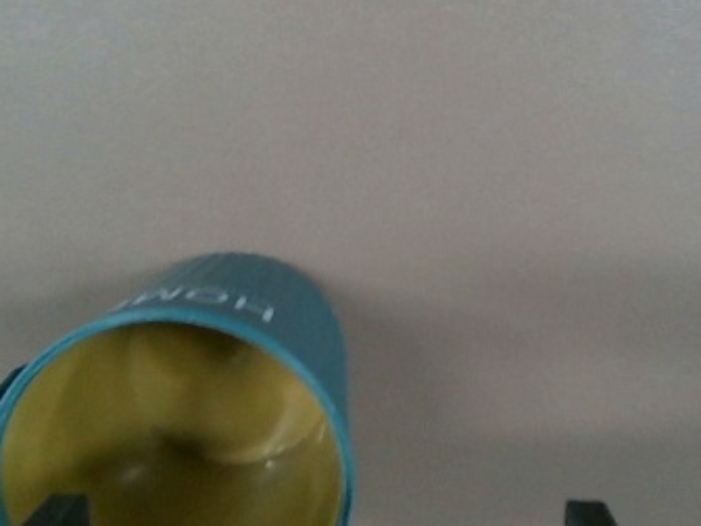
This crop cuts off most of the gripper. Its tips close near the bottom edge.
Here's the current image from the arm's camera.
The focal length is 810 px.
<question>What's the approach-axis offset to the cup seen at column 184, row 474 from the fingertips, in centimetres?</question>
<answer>Around 9.7 centimetres</answer>
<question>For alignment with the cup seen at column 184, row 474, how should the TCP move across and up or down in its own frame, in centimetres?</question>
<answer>5.4 centimetres left / 3.3 centimetres down</answer>
